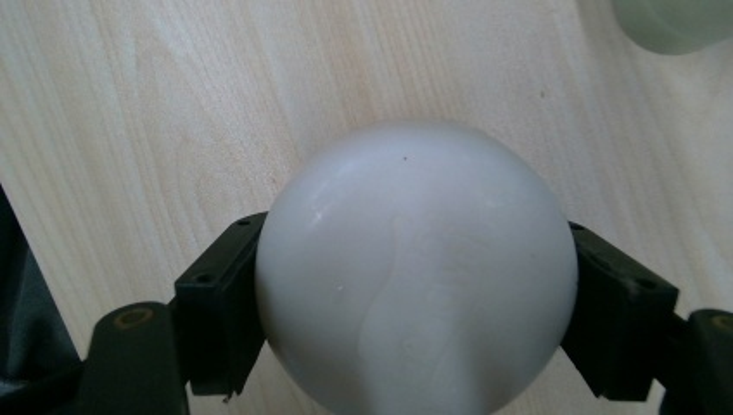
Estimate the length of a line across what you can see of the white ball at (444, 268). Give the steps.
True size: about 6.2 cm
Opposite edges: (256, 268), (576, 268)
Size in pixels = 576 - 256 = 320 px
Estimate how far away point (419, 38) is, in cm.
12.3
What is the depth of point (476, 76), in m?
0.12
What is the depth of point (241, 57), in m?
0.13
